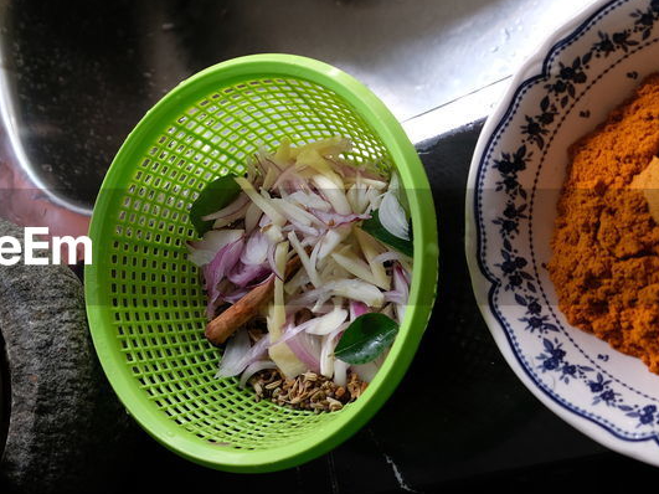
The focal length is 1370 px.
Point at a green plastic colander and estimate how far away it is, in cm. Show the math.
Position in the image: (171, 284)
Endpoints: (188, 457), (277, 56)
Apparent size = √((277 - 188)² + (457 - 56)²) = 411 px
True size ≈ 18.3 cm
Depth = focal length · true size / apparent size = 1370 · 18.3 / 411 = 61.0 cm
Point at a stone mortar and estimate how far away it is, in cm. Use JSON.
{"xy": [37, 379], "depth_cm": 59.5}
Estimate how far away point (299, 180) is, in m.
0.621
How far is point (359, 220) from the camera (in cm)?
59.7
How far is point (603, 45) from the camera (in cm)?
54.0
